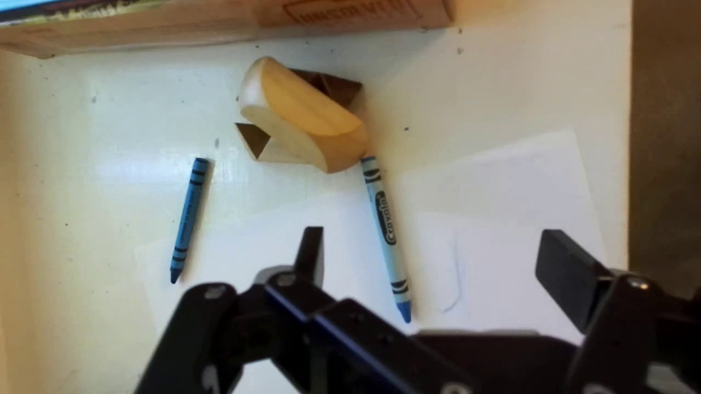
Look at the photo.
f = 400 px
Q1. Of the two, the slim dark-tipped light-blue wax crayon at pixel [388, 238] and the surface at [37, 108], which one is farther back?
A: the slim dark-tipped light-blue wax crayon at pixel [388, 238]
B: the surface at [37, 108]
A1. B

Q2. How much further from the camera does the surface at [116, 114] appear to be than the surface at [614, 280]?
A: 7.8 centimetres
B: 22.4 centimetres
C: 11.1 centimetres
D: 15.7 centimetres
A2. D

Q3. From where this photo was taken, how far away is the flat white paper sheet at pixel [504, 213]?
A: 19.6 centimetres
B: 9.4 centimetres
A3. A

Q4. depth from camera for the surface at [481, 363]
A: 8.6 centimetres
B: 16.4 centimetres
A4. A

Q5. How far apart, point to point, are the surface at [116, 114] and the slim dark-tipped light-blue wax crayon at pixel [388, 238]?
A: 43.8 centimetres
B: 20.8 centimetres
C: 92.2 centimetres
D: 194.3 centimetres
A5. B

Q6. whether the surface at [414, 30] is farther from the viewer than the surface at [87, 148]
A: No
B: Yes
A6. A

Q7. Distance of the surface at [87, 148] relative to the flat white paper sheet at pixel [504, 213]?
A: 6.8 centimetres
B: 57.0 centimetres
C: 28.1 centimetres
D: 13.9 centimetres
A7. C

Q8. Give me the range from the camera to the surface at [295, 155].
A: 11.1 centimetres
B: 20.7 centimetres
A8. B

